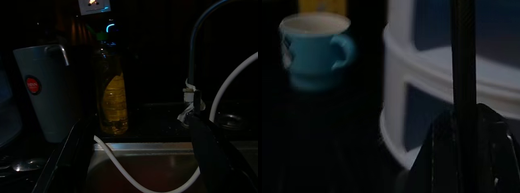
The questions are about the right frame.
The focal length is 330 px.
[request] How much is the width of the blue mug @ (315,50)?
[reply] 8.9 centimetres.
